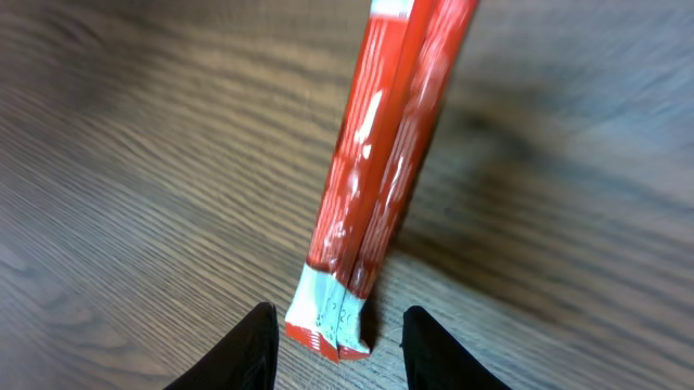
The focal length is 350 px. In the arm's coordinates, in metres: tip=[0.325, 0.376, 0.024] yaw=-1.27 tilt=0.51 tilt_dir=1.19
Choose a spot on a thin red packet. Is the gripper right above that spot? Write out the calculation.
Thin red packet: pixel (415, 27)
Spot straight below the gripper: (374, 289)
Gap right in the picture ≈ 0.013 m
Gap up in the picture ≈ 0.081 m
Picture right, in the arm's axes = (cos(yaw), sin(yaw)) = (cos(-1.27), sin(-1.27)) = (0.296, -0.955)
Picture up, in the arm's axes = (-sin(yaw), cos(yaw)) = (0.955, 0.296)
Move = gap right × picture right + gap up × picture up = 0.013 × (0.296, -0.955) + 0.081 × (0.955, 0.296) = (0.081, 0.012) m
Target = tip + move = (0.325, 0.376) + (0.081, 0.012) = (0.406, 0.388) m
Length of the move = √(0.081² + 0.012²) = 0.082 m
Lined up (within 0.02 m)? 0.082 ≥ 0.02, so no
